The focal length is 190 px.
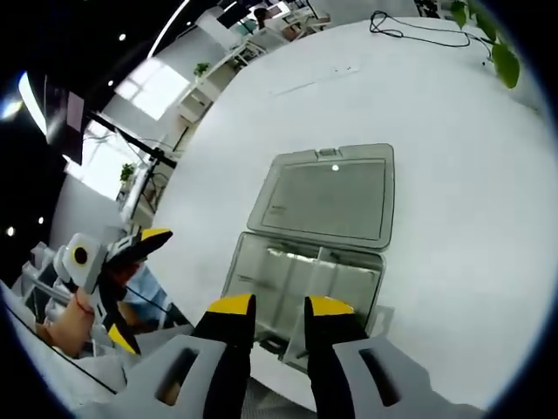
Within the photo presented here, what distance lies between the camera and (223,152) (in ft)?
1.471

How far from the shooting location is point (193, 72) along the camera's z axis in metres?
3.672

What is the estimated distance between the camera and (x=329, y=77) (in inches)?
12.94

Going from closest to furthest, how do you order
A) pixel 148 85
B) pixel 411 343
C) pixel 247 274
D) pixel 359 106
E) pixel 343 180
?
pixel 411 343
pixel 343 180
pixel 247 274
pixel 359 106
pixel 148 85

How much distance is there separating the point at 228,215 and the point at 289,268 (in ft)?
0.544

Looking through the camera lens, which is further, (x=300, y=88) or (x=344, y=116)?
(x=300, y=88)

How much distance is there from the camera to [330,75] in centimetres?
33.0

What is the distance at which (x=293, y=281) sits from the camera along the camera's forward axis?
206mm

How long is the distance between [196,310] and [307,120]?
1.329ft

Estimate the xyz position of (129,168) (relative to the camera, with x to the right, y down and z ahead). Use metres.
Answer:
(-2.510, -0.754, 2.256)

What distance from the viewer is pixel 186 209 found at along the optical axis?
453mm

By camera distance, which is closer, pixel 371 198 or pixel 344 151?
pixel 371 198

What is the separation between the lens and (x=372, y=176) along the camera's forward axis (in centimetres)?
17.3

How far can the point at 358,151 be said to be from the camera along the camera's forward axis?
188 millimetres

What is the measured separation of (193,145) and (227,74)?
3586 millimetres

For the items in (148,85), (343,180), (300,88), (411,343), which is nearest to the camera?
(411,343)

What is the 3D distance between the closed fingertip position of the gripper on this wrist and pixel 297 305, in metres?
0.079

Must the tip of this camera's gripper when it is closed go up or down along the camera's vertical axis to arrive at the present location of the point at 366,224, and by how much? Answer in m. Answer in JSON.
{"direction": "up", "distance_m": 0.051}

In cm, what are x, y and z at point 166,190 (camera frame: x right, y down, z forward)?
(-45.9, -9.1, 64.8)

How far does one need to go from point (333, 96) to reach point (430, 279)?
0.338 m

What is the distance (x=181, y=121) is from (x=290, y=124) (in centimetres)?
506.5

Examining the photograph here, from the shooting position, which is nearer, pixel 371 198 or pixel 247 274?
pixel 371 198

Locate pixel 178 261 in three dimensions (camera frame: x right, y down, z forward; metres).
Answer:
(-0.242, 0.115, 0.382)

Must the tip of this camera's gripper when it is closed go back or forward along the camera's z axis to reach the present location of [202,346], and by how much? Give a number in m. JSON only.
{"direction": "back", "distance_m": 0.079}

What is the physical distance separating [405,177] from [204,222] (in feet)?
1.204

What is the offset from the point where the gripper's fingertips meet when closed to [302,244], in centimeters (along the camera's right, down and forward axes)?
(1.9, -2.9, 6.3)

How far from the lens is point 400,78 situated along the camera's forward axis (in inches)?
8.46
